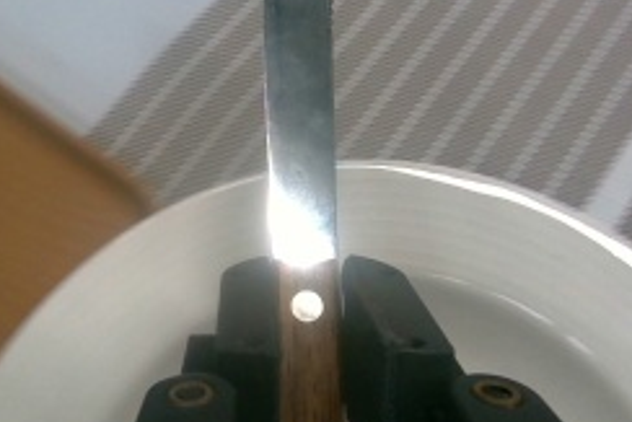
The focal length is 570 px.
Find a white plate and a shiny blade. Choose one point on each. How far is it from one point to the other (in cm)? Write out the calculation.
White plate: at (565, 317), depth: about 14.3 cm
Shiny blade: at (306, 50), depth: about 9.6 cm
Offset in the image plane: about 8.6 cm
Depth offset = 14.3 - 9.6 = 4.7 cm
Total distance = sqrt(offset in the image plane^2 + depth offset^2) = sqrt(8.6^2 + 4.7^2) = 9.8 cm
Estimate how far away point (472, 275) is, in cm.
14.7
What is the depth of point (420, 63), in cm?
20.3
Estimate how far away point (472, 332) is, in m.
0.15
